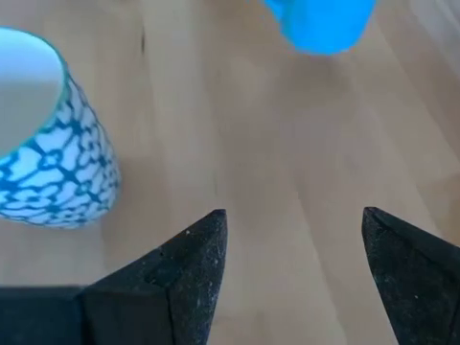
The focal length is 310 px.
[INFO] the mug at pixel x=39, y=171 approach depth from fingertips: 3.8 centimetres.
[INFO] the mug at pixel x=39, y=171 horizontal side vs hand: Left.
